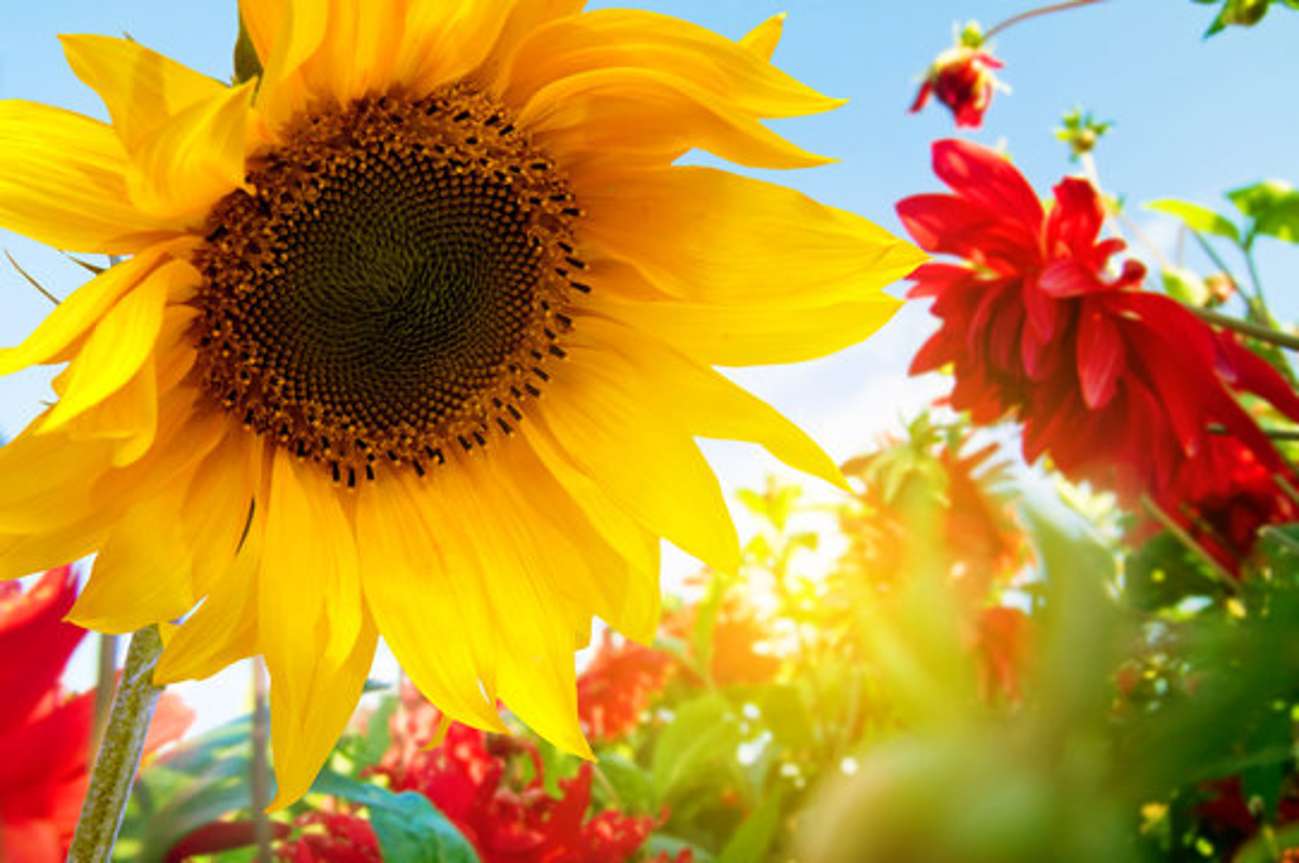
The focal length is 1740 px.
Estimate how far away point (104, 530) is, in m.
0.390
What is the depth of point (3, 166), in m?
0.363
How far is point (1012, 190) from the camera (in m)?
0.620
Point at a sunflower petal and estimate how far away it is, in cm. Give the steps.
Position in the image: (739, 238)
Edge pixels: (583, 204), (911, 269)
Size in the image = sqrt((911 - 583)**2 + (269 - 204)**2) = 334 px
True size ~ 8.4 cm
Distance from the camera = focal length * true size / size in the image = 1740 * 8.4 / 334 = 43.8 cm
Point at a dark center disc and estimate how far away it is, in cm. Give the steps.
Position in the image: (387, 284)
Edge pixels: (238, 418), (530, 149)
Size in the image = sqrt((530 - 238)**2 + (418 - 149)**2) = 397 px
True size ~ 10.4 cm
Distance from the camera = focal length * true size / size in the image = 1740 * 10.4 / 397 = 45.6 cm
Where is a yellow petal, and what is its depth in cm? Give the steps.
Position in the image: (310, 622)
Edge pixels: (305, 468), (305, 789)
Size in the image = 789 - 468 = 321 px
True size ~ 7.5 cm
Distance from the camera = focal length * true size / size in the image = 1740 * 7.5 / 321 = 40.7 cm
